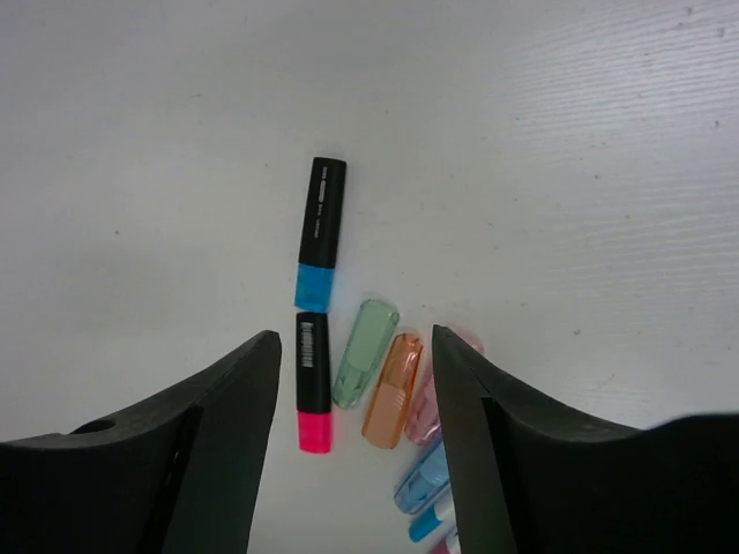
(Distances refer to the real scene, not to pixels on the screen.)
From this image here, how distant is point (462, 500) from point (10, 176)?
20.15 inches

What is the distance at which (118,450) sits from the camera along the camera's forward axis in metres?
0.057

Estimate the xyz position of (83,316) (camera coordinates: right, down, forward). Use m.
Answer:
(-0.270, 0.034, 0.424)

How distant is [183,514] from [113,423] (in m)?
0.019

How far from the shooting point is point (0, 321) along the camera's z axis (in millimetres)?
471

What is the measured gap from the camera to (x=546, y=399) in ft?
0.290

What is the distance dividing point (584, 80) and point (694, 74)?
0.170 feet

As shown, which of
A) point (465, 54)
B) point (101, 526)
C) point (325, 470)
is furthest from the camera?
point (325, 470)

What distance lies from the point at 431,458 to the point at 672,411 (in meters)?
0.149

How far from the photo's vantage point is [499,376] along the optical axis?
100 millimetres

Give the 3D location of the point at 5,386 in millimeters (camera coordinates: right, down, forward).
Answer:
(-396, 114, 487)

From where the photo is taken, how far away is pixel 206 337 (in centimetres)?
37.4

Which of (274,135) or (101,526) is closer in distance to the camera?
(101,526)

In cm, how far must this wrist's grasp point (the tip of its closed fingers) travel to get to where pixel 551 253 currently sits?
16.9

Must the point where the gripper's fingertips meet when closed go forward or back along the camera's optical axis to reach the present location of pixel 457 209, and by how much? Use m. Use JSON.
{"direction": "forward", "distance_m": 0.137}

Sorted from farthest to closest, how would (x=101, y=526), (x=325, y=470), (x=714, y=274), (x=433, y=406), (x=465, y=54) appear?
(x=325, y=470)
(x=433, y=406)
(x=465, y=54)
(x=714, y=274)
(x=101, y=526)

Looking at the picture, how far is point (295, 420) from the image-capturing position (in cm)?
35.5

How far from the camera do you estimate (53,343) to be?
1.464ft

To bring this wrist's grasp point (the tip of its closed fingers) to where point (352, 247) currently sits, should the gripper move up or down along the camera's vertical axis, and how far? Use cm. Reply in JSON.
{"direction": "up", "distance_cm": 4.2}

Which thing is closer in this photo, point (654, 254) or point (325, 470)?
point (654, 254)

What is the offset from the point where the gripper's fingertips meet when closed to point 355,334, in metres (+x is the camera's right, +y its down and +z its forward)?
(-0.006, 0.018, 0.168)

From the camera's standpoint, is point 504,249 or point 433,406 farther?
point 433,406

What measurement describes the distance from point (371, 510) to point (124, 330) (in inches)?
10.43

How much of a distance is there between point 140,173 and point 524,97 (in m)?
0.301

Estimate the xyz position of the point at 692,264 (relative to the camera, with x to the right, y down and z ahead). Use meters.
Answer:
(0.174, -0.008, 0.246)

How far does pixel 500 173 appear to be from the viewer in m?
0.274

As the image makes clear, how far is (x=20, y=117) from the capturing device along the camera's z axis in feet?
1.358
